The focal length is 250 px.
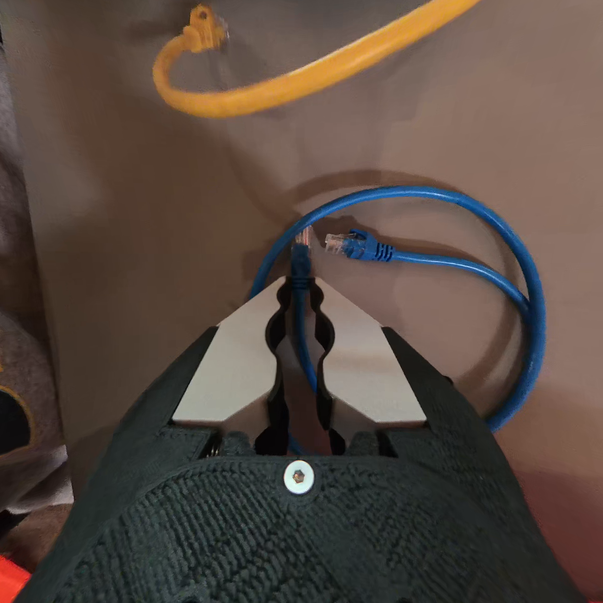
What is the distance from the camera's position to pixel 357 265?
0.16 meters

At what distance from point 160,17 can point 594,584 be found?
43.9cm

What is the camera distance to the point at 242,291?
0.16 meters

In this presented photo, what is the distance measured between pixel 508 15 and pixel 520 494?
0.797 ft

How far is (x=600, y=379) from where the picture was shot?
154 mm

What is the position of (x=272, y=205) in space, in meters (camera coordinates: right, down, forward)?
(-0.018, -0.059, 0.157)

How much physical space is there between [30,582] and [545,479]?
235 mm

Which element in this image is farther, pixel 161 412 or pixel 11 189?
pixel 11 189

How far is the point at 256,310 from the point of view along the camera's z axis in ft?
0.34

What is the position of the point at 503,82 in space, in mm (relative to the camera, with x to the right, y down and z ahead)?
(121, -131, 151)

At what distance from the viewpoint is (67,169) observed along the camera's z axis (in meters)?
0.16

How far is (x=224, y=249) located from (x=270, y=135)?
76mm

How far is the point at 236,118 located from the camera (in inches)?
6.13

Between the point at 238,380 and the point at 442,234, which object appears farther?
the point at 442,234

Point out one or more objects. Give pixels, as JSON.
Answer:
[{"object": "blue ethernet cord", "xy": [489, 215]}]

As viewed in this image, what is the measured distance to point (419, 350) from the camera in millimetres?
157

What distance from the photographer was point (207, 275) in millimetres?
159
